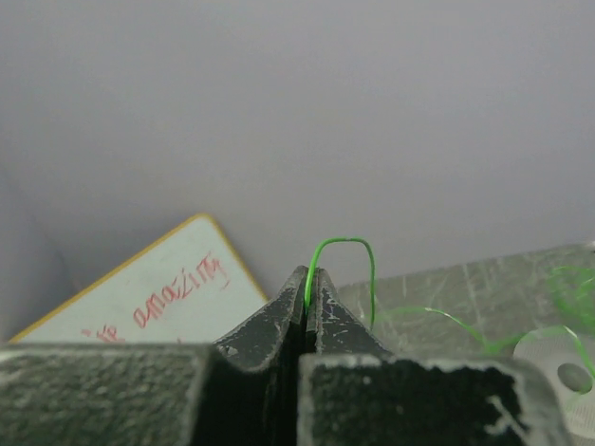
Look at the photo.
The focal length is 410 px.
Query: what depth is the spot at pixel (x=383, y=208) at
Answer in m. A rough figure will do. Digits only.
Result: 0.80
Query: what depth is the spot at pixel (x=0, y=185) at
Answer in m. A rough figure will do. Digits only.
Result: 0.61
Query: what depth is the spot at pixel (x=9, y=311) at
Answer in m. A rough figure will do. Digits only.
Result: 0.58
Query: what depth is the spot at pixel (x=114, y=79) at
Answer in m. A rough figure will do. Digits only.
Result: 0.57
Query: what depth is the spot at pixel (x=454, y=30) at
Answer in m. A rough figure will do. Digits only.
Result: 0.59
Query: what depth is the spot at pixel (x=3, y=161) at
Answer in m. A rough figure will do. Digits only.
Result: 0.62
